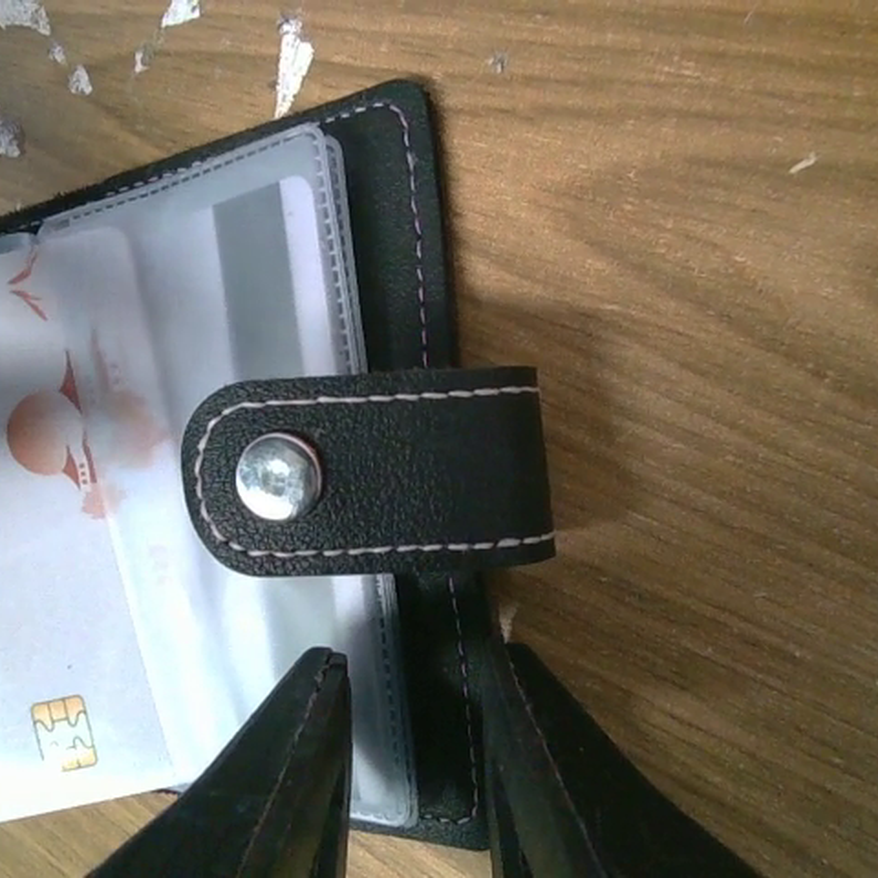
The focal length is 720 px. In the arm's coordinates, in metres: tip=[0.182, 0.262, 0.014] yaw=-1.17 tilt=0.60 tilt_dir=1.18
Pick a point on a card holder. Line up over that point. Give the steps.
Card holder: pixel (381, 127)
Spot straight below the gripper: (418, 687)
Gap right in the picture: about -0.004 m
Gap up in the picture: about 0.075 m
Picture right, in the arm's axes = (cos(yaw), sin(yaw)) = (cos(-1.17), sin(-1.17)) = (0.390, -0.921)
Picture up, in the arm's axes = (-sin(yaw), cos(yaw)) = (0.921, 0.390)
Move = gap right * picture right + gap up * picture up = -0.004 * (0.390, -0.921) + 0.075 * (0.921, 0.390) = (0.068, 0.033) m
Target = tip + move = (0.182, 0.262) + (0.068, 0.033) = (0.250, 0.295) m
Length of the move = sqrt(0.068^2 + 0.033^2) = 0.076 m
Already lined up (within 0.02 m)? 0.076 >= 0.02, so no
